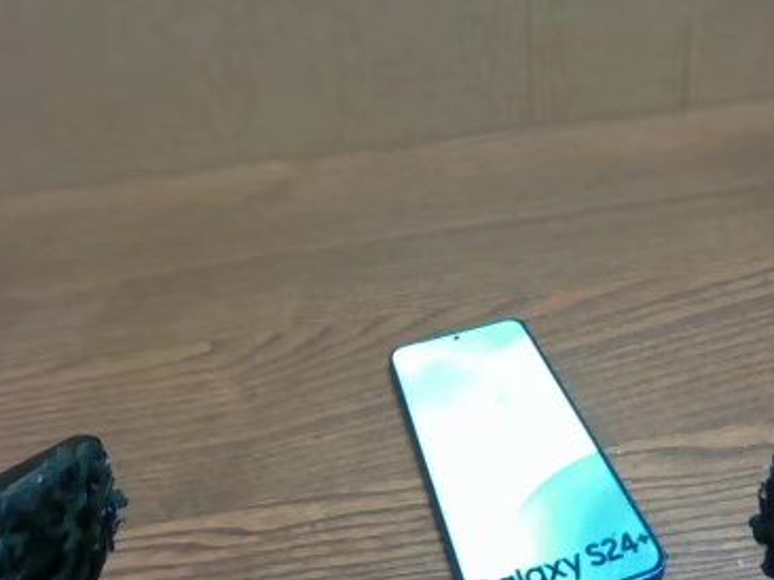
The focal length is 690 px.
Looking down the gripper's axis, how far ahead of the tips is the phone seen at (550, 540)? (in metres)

About 0.11 m.

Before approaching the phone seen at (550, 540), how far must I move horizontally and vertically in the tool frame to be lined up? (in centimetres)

Right by 4 cm, down by 15 cm.

